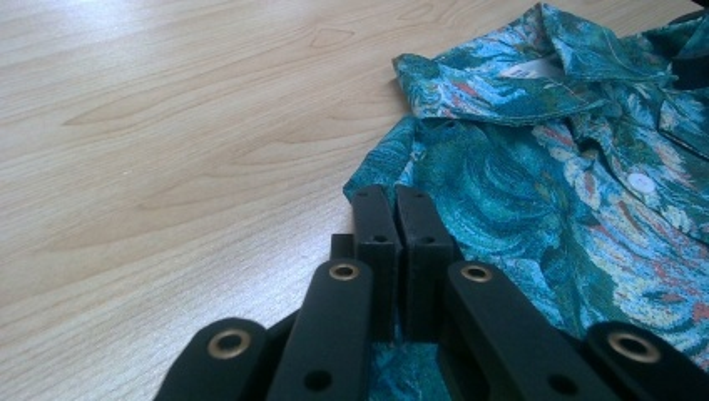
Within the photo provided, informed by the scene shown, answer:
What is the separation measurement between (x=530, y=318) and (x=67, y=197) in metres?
0.16

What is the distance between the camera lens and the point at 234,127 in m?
0.17

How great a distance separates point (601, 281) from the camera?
0.414 feet

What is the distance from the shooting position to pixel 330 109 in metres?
0.18

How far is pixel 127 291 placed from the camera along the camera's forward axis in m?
0.12

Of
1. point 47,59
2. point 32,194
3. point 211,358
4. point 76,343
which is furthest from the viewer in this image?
point 47,59

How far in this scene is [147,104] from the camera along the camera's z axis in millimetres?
166

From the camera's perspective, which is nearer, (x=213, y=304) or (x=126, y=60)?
(x=213, y=304)

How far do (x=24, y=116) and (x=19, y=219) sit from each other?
0.170 ft

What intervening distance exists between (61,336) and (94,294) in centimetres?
1.4

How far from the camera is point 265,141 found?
0.17 metres

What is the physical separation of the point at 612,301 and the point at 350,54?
17.3 centimetres

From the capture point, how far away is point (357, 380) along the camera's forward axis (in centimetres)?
5.0

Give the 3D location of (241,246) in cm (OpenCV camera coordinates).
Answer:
(-4.2, 1.7, 13.7)

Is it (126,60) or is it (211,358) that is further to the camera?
(126,60)

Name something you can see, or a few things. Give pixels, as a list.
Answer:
- shirt (534, 192)

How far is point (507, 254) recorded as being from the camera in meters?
0.13

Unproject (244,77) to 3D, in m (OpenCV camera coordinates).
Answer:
(-0.056, -0.063, 0.185)
